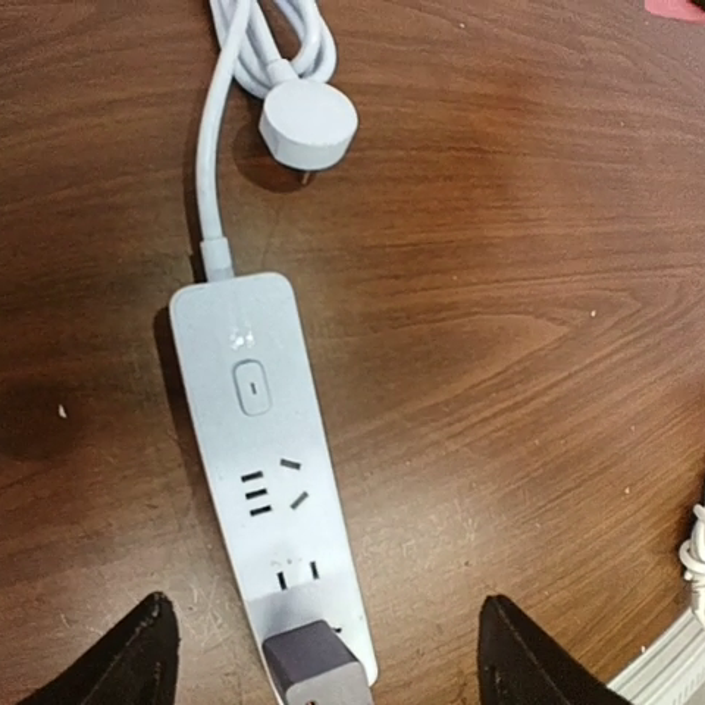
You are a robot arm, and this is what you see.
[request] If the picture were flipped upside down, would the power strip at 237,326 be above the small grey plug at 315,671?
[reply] no
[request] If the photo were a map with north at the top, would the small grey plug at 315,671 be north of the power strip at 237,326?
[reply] no
